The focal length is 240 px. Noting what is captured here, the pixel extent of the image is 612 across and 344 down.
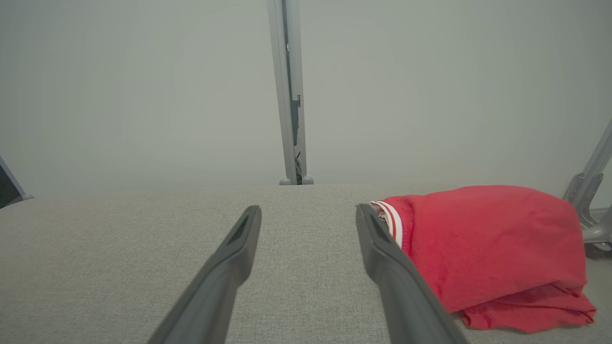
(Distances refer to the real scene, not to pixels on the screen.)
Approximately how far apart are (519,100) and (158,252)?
0.954m

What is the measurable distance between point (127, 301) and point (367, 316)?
0.265 meters

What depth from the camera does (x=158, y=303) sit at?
0.257 metres

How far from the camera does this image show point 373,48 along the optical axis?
2.037ft

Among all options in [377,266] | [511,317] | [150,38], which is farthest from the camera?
[150,38]

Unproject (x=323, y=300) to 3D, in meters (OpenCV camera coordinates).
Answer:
(0.019, 0.117, 0.253)

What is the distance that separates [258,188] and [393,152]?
0.476 metres

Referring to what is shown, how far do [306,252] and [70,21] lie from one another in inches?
34.26

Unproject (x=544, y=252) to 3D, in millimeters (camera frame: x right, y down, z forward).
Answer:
(235, 60, 222)

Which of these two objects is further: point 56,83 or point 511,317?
point 56,83

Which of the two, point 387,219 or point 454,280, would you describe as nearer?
point 454,280

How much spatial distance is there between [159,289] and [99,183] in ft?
2.619

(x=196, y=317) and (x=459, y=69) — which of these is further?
(x=459, y=69)

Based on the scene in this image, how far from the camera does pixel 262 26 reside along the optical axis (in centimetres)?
60.5

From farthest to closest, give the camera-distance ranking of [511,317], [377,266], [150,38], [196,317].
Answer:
[150,38], [511,317], [377,266], [196,317]

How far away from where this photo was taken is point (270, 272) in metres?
0.286

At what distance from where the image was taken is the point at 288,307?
0.247 meters

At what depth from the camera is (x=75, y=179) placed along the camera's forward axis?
804 mm

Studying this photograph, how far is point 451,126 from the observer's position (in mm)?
707

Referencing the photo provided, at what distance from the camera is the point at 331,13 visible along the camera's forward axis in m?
0.588

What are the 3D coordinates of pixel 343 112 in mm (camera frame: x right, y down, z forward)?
(113, -237, 704)

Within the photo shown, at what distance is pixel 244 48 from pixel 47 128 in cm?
69.1

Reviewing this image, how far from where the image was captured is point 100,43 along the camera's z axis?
615 millimetres
